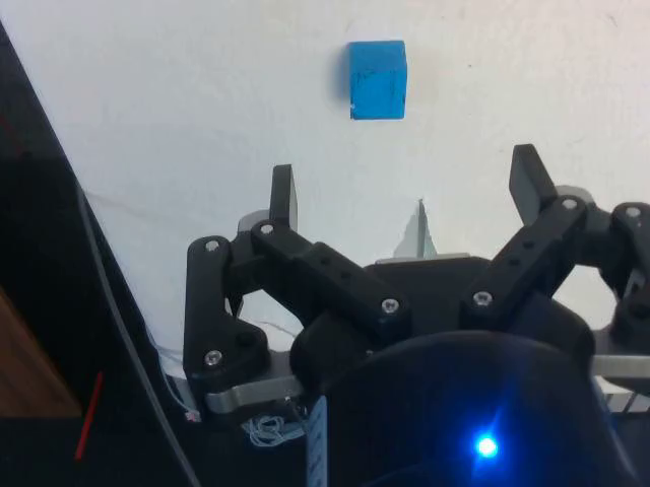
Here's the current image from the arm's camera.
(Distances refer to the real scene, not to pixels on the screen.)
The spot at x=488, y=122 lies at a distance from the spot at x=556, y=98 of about 0.065 meters.
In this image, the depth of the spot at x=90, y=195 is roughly 0.700 meters.
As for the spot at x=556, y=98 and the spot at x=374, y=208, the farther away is the spot at x=374, y=208.
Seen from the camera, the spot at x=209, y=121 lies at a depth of 0.623 meters.
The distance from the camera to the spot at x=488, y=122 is 0.614 meters.
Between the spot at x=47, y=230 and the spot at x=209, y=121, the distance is 1.043 meters.
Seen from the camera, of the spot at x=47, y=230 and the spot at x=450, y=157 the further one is the spot at x=47, y=230.
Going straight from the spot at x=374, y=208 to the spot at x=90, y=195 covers 0.320 meters.
